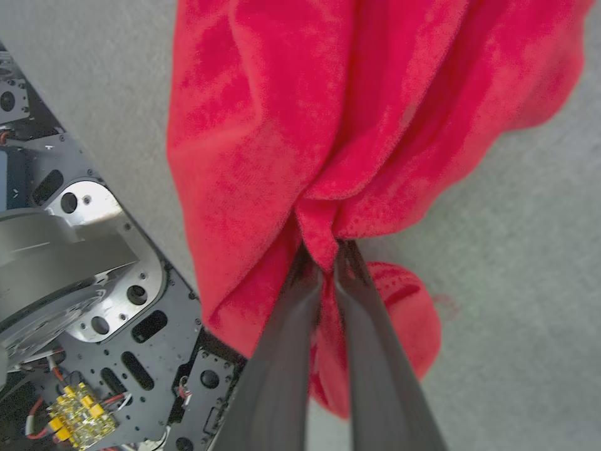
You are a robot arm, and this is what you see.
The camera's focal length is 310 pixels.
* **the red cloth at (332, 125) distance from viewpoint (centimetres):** 9.6
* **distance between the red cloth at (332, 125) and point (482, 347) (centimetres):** 10.6
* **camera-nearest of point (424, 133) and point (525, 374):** point (424, 133)
